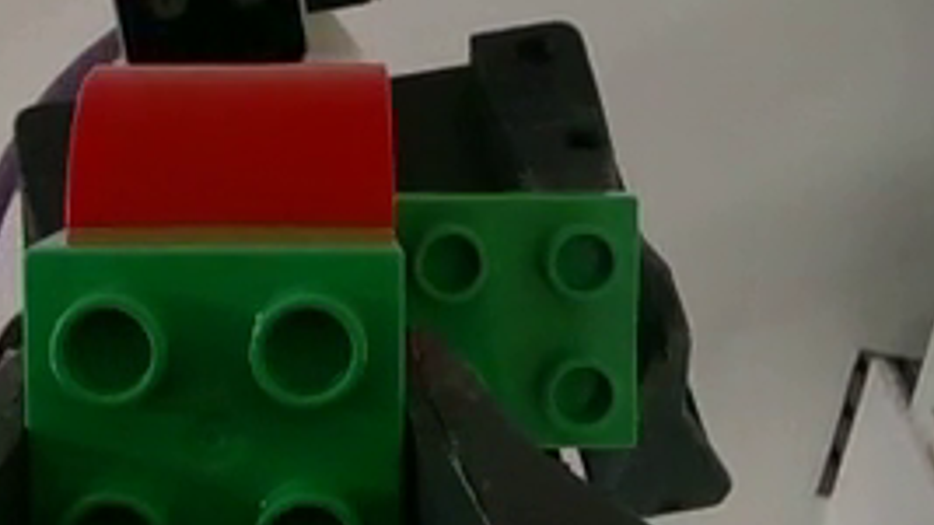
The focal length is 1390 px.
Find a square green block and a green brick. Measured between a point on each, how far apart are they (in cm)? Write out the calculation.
Square green block: pixel (215, 383), depth ≈ 11.6 cm
Green brick: pixel (515, 278), depth ≈ 17.0 cm
Gap across the image ≈ 3.4 cm
Depth gap = 17.0 - 11.6 = 5.4 cm
Distance = √(gap across the image² + depth gap²) = √(3.4² + 5.4²) = 6.4 cm
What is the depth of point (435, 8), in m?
0.734
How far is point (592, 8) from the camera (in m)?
0.721
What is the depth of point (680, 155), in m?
0.740
